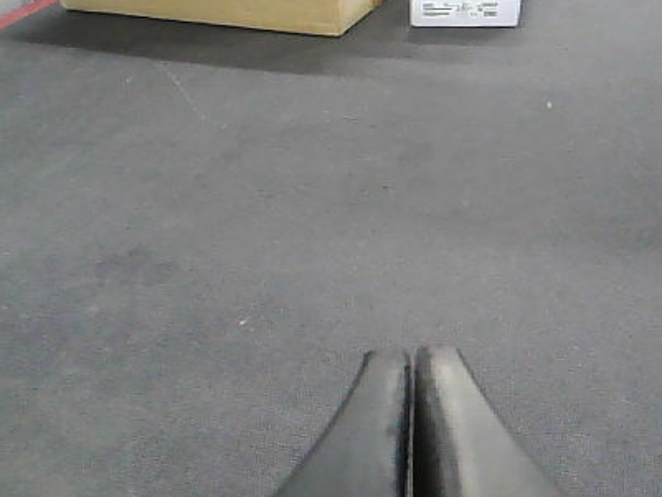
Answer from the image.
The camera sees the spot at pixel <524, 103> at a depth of 84.6 centimetres.
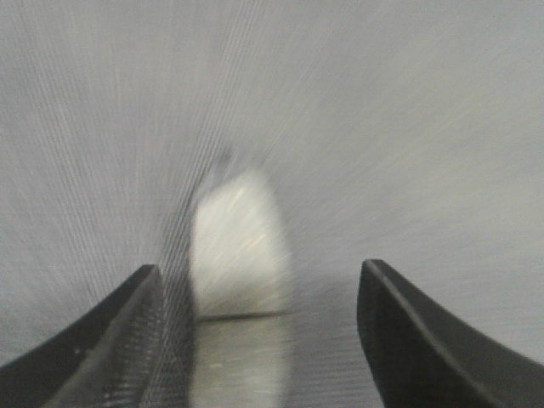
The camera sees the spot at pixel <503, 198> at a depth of 20.4 centimetres.
